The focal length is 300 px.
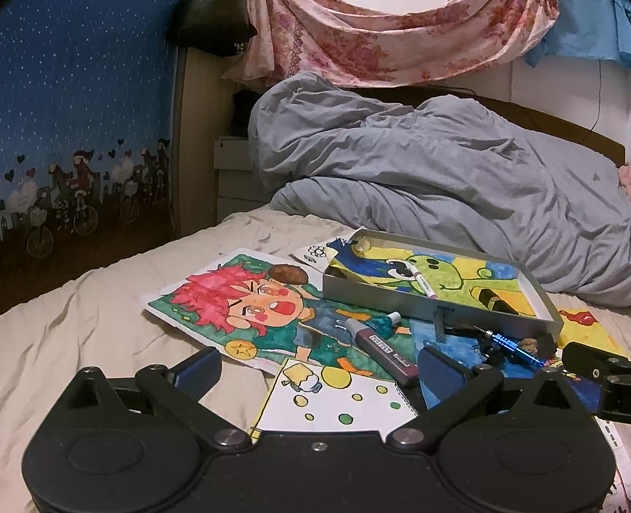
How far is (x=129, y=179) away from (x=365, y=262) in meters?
0.862

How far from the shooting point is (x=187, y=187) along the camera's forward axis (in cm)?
120.0

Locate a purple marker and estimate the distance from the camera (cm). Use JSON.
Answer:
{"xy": [381, 351], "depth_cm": 28.5}

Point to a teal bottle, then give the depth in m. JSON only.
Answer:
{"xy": [383, 323], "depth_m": 0.351}

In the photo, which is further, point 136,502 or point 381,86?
point 381,86

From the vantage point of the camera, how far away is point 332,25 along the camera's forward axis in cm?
106.8

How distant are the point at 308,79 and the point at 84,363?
98.0 centimetres

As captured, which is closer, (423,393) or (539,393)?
(539,393)

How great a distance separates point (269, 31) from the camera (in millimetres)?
1107

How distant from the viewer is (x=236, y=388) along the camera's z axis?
9.41 inches

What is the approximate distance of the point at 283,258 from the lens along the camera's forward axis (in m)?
0.526

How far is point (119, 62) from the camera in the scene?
27.27 inches

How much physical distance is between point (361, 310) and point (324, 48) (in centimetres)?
131.6

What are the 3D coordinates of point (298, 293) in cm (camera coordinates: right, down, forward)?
(-2.4, 5.0, 41.0)

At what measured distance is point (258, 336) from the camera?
0.314 metres

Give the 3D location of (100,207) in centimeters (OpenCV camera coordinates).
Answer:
(-68.2, -16.6, 78.3)

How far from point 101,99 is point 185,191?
572 millimetres

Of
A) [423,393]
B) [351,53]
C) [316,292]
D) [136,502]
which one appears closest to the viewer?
[136,502]

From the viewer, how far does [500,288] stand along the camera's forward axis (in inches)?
18.50
